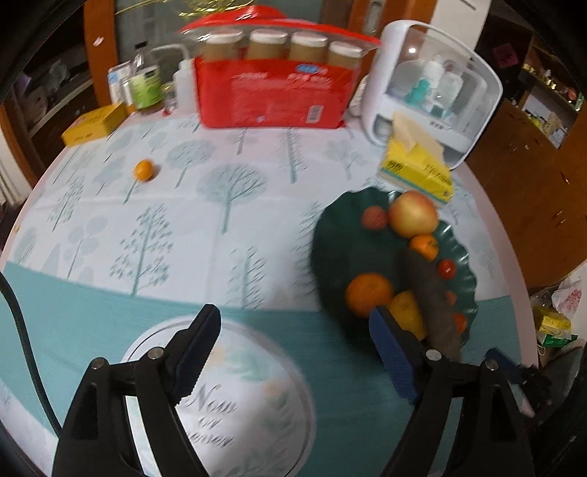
What's the camera's distance to the spot at pixel (142, 373)?
1. 11.2 centimeters 2. 5.7 centimeters
-> 2
checking depth order, the spot at pixel (351, 97) or the spot at pixel (245, 243) nearer the camera?
1. the spot at pixel (245, 243) 2. the spot at pixel (351, 97)
-> 1
how much farther is the spot at pixel (259, 261) compared to the spot at pixel (265, 326)
1. 1.8 centimeters 2. 3.5 centimeters
-> 2
Say the depth of the spot at pixel (278, 202).
1. 19.9 centimeters 2. 29.3 centimeters
-> 2
